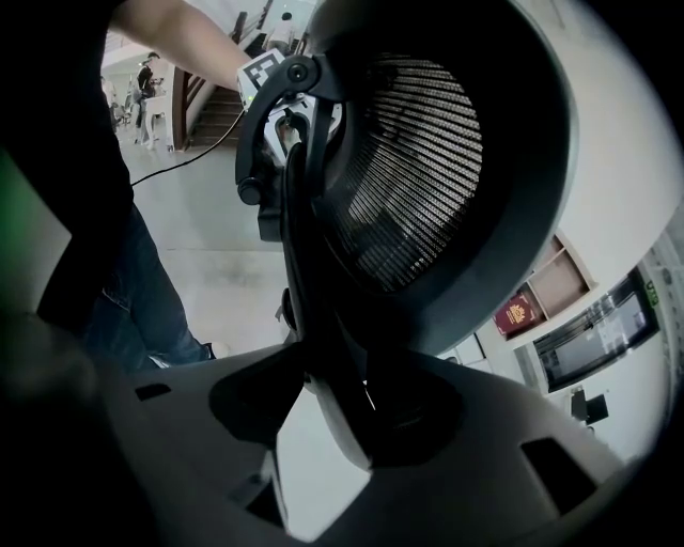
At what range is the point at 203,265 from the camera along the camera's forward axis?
0.899m

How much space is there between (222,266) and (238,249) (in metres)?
0.166

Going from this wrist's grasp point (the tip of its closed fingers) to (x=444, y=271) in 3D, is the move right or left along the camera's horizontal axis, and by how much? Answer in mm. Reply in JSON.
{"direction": "right", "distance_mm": 74}

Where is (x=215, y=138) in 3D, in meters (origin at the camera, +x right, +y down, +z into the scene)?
(-1.896, -1.996, 1.697)

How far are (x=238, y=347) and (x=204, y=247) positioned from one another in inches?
26.57

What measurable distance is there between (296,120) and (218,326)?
43.37 inches

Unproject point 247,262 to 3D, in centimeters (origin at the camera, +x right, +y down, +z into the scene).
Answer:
(-61.3, -4.0, 99.6)

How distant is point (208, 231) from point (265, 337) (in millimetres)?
779

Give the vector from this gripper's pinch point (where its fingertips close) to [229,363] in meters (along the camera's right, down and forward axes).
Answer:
(-0.042, -0.010, -0.049)

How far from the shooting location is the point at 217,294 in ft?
2.985

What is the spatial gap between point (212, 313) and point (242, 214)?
0.660 metres

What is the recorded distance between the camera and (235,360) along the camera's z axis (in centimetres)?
6.1

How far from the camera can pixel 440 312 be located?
97 millimetres

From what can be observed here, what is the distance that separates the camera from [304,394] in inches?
31.94

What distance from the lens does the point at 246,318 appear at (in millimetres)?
925

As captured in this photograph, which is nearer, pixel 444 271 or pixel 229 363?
pixel 229 363

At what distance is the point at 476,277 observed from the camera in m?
0.080

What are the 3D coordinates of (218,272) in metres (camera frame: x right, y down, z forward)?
(-0.807, 0.031, 0.936)

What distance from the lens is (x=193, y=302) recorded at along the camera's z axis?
2.716ft

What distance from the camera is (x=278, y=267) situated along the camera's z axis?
1.073 meters

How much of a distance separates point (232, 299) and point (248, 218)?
1.764ft
